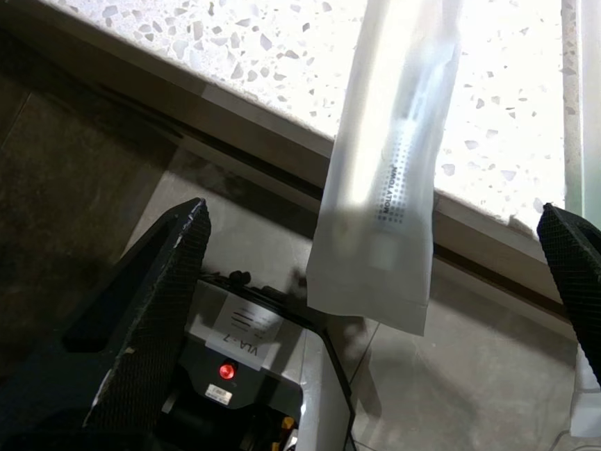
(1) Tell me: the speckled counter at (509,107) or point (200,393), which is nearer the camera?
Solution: the speckled counter at (509,107)
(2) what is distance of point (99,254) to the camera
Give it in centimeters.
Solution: 94.5 cm
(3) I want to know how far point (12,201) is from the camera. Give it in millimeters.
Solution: 664 mm
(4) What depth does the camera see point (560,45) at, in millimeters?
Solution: 146 mm
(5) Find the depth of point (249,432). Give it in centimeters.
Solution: 77.9 cm
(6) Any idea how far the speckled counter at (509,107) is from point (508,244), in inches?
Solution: 1.9 in
